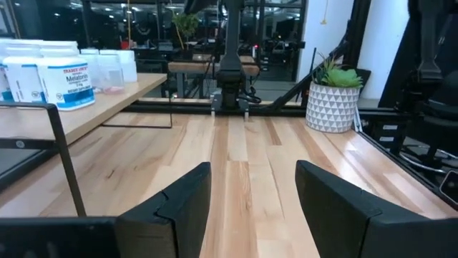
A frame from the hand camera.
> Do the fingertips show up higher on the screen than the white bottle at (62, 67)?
no
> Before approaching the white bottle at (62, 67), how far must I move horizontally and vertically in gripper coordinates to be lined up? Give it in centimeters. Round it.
left 21, then up 3
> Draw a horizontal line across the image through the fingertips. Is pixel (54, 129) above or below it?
above
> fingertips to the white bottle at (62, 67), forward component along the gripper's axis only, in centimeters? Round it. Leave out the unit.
19
